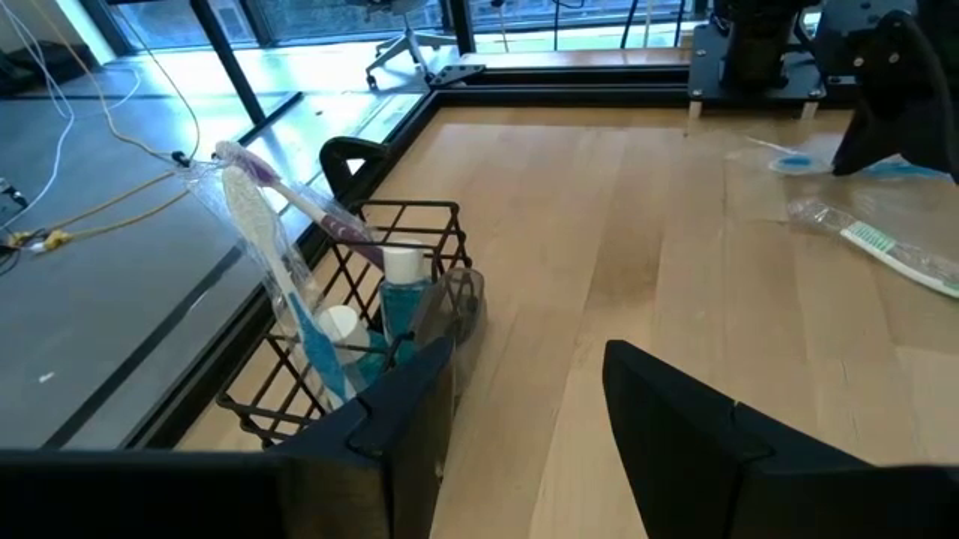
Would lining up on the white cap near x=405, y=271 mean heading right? nope
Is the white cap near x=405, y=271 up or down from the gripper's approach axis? Down.
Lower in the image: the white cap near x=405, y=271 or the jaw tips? The jaw tips.
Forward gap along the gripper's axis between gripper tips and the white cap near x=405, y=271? Approximately 16.3 cm.
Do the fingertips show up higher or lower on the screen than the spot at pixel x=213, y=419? Higher.
